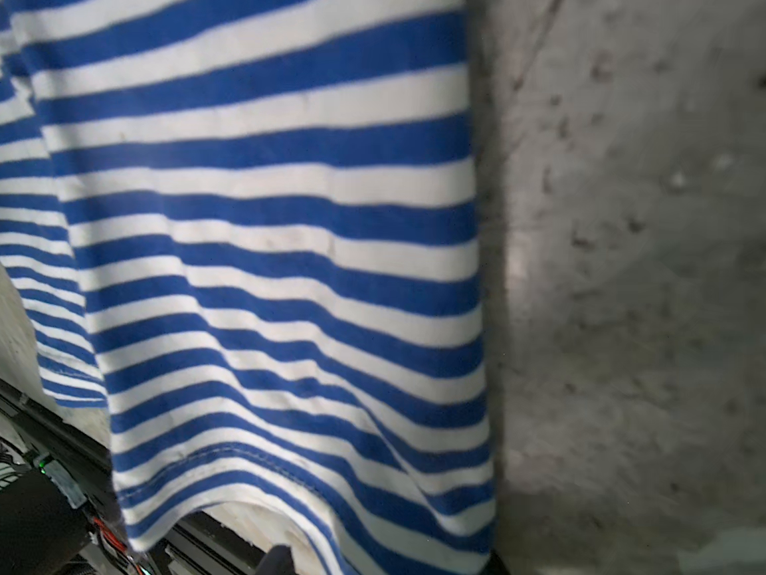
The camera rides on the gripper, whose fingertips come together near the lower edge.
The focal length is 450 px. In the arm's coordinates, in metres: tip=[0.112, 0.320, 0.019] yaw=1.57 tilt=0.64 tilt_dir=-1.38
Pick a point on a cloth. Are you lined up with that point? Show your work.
Cloth: pixel (191, 93)
Going straight down, the gripper lands at: (406, 519)
Error right in the image ≈ -0.033 m
Error up in the image ≈ 0.083 m
Image right, in the arm's axes = (cos(yaw), sin(yaw)) = (cos(1.57), sin(1.57)) = (0.001, 1.000)
Image up, in the arm's axes = (-sin(yaw), cos(yaw)) = (-1.000, 0.001)
Move = error right × image right + error up × image up = -0.033 × (0.001, 1.000) + 0.083 × (-1.000, 0.001) = (-0.083, -0.033) m
New position = tip + move = (0.112, 0.320) + (-0.083, -0.033) = (0.029, 0.287) m
Length of the move = √((-0.083)² + (-0.033)²) = 0.089 m
Lined up (within 0.02 m)? 0.089 ≥ 0.02, so no
